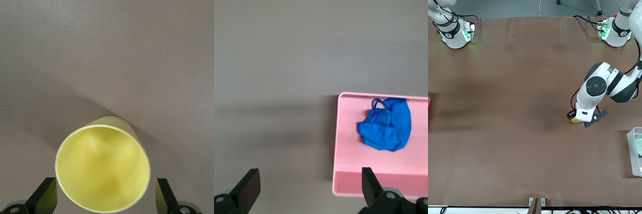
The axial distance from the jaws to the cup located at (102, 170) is fifty-nine millimetres.
